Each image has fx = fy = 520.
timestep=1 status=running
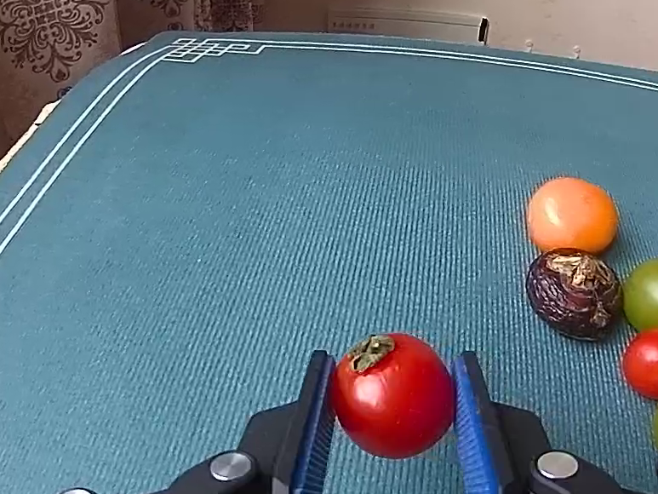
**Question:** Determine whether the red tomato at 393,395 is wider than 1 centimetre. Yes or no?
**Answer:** yes

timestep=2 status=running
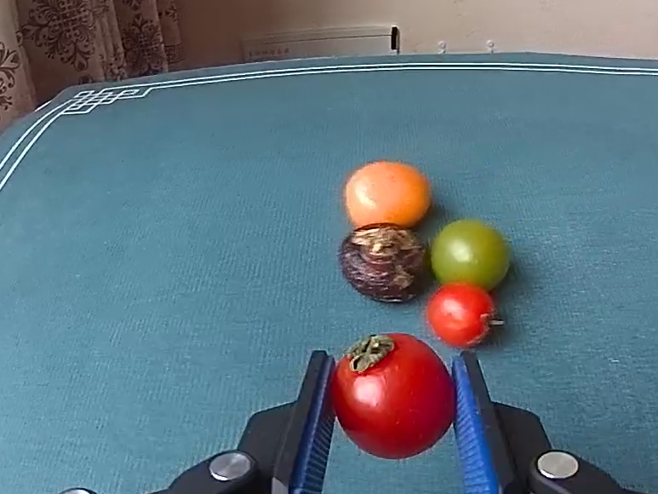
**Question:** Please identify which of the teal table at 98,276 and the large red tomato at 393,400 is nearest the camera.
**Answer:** the large red tomato

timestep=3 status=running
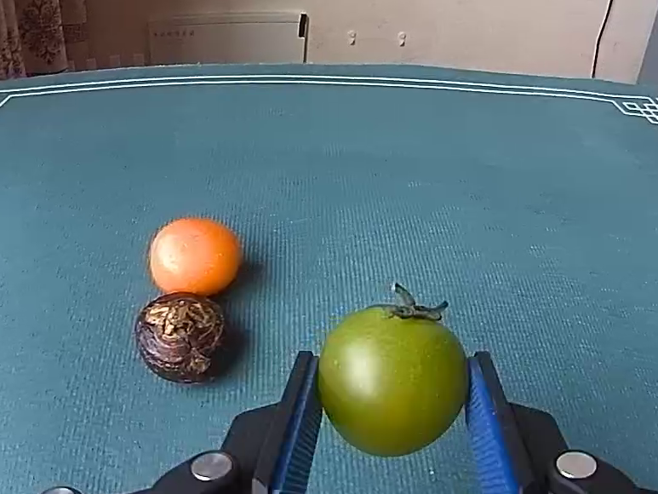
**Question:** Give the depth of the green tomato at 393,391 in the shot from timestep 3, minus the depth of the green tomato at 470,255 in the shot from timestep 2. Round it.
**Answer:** -12 centimetres

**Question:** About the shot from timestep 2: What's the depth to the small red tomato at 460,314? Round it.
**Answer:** 21 centimetres

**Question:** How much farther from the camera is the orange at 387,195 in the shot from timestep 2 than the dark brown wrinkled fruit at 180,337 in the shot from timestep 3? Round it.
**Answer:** 6 centimetres

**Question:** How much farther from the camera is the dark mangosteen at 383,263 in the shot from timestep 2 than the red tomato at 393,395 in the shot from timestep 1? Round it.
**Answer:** 12 centimetres

